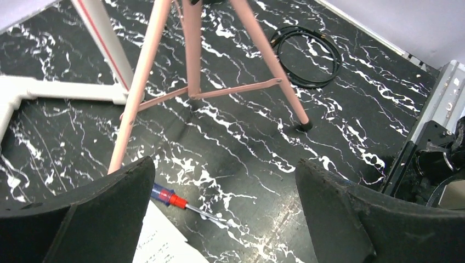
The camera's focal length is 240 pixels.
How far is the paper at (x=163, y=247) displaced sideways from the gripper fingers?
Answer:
left 3.5 inches
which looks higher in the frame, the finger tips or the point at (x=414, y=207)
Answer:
the finger tips
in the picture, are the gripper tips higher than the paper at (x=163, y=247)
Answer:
yes
